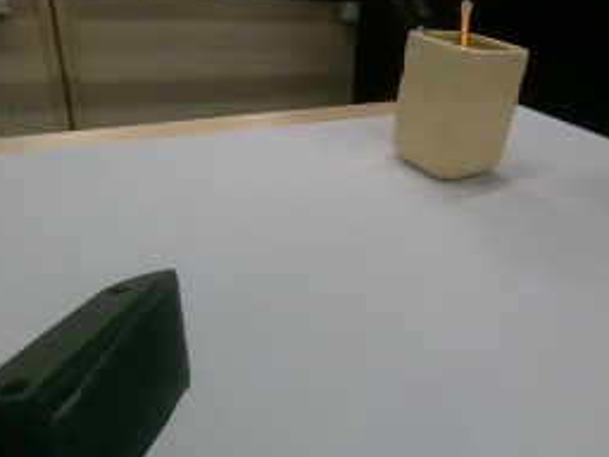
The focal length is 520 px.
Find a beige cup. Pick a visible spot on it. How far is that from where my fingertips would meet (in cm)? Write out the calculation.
Where the fingertips would meet: pixel (423, 284), depth ≈ 11.2 cm
Beige cup: pixel (457, 96), depth ≈ 40.2 cm
Ahead = object depth − fingertip depth = 40.2 − 11.2 = 29.0 cm
Right of the fingertips ≈ 5.4 cm
Down from the fingertips ≈ -13.0 cm
Straight-line distance = √(ahead² + right² + down²) = √(29.0² + 5.4² + (-13.0)²) = 32.2 cm
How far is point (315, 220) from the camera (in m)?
0.354
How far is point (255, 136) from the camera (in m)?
0.475
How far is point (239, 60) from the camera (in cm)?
156.5
